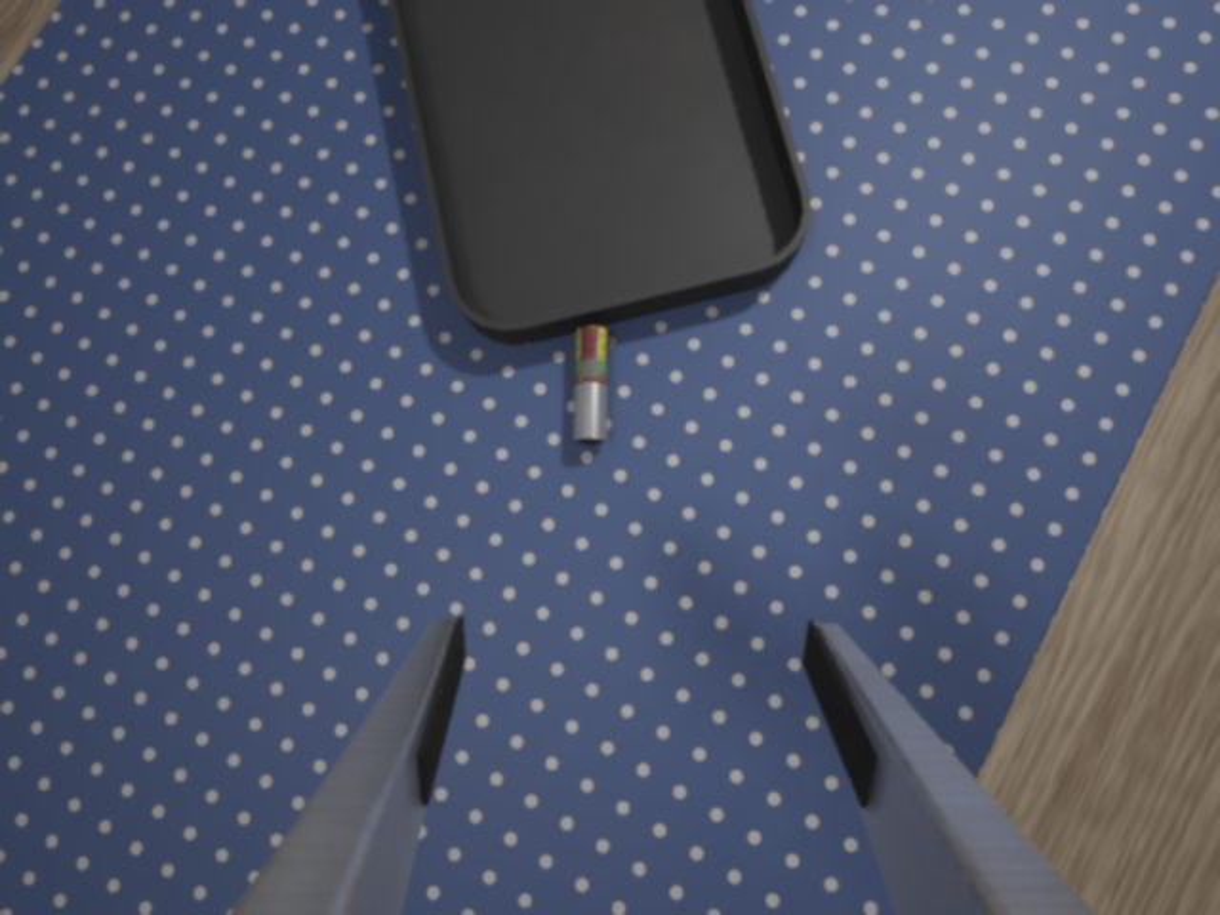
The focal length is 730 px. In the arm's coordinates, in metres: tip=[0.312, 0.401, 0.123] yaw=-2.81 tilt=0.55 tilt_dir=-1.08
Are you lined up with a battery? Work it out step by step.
Battery: pixel (591, 386)
Going straight down, the gripper lands at: (648, 606)
Gap right in the picture: about -0.025 m
Gap up in the picture: about 0.093 m
Picture right, in the arm's axes = (cos(yaw), sin(yaw)) = (cos(-2.81), sin(-2.81)) = (-0.946, -0.326)
Picture up, in the arm's axes = (-sin(yaw), cos(yaw)) = (0.326, -0.946)
Move = gap right * picture right + gap up * picture up = -0.025 * (-0.946, -0.326) + 0.093 * (0.326, -0.946) = (0.054, -0.080) m
New position = tip + move = (0.312, 0.401) + (0.054, -0.080) = (0.366, 0.321) m
Distance to move = sqrt(0.054^2 + (-0.080)^2) = 0.097 m
Lined up (within 0.02 m)? 0.097 >= 0.02, so no
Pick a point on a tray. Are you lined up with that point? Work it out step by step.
Tray: pixel (599, 157)
Going straight down, the gripper lands at: (648, 606)
Gap right in the picture: about -0.024 m
Gap up in the picture: about 0.206 m
Picture right, in the arm's axes = (cos(yaw), sin(yaw)) = (cos(-2.81), sin(-2.81)) = (-0.946, -0.326)
Picture up, in the arm's axes = (-sin(yaw), cos(yaw)) = (0.326, -0.946)
Move = gap right * picture right + gap up * picture up = -0.024 * (-0.946, -0.326) + 0.206 * (0.326, -0.946) = (0.090, -0.187) m
New position = tip + move = (0.312, 0.401) + (0.090, -0.187) = (0.402, 0.214) m
Distance to move = sqrt(0.090^2 + (-0.187)^2) = 0.208 m
Lined up (within 0.02 m)? 0.208 >= 0.02, so no
